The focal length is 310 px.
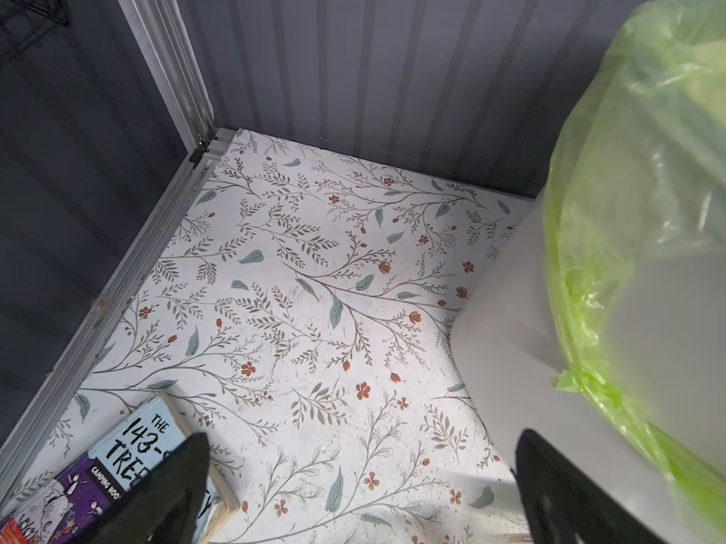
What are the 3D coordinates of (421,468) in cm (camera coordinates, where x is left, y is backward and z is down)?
(-5.9, -31.2, 18.5)

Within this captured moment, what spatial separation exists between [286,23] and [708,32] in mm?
393

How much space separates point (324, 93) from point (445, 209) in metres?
0.24

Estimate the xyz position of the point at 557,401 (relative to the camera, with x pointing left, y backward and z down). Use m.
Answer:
(-0.125, -0.200, 0.078)

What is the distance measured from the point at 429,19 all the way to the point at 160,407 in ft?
1.57

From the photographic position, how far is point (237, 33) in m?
0.41

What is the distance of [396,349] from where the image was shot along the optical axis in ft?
1.20

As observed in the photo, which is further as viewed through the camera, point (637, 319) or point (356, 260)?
point (356, 260)

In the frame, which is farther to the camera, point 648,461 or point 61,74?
point 61,74

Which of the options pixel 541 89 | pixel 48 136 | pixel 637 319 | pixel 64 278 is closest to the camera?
pixel 637 319

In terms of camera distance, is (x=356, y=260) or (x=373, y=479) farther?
(x=356, y=260)

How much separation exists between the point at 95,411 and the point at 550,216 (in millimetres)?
420

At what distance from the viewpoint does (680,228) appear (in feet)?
0.34

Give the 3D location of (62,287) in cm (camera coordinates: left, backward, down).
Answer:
(34.6, -35.3, 1.7)

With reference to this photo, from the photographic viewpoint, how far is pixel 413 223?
1.485 ft

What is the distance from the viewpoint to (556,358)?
0.618 ft

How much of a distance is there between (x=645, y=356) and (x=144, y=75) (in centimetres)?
57.2

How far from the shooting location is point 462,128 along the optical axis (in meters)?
0.45

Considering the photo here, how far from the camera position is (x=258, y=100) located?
18.88 inches

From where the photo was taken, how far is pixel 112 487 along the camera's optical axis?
0.26m

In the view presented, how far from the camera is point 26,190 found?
0.30m

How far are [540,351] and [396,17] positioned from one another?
1.202 feet

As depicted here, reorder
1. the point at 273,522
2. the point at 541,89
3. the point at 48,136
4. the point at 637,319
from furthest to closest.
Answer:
the point at 541,89 > the point at 48,136 > the point at 273,522 > the point at 637,319
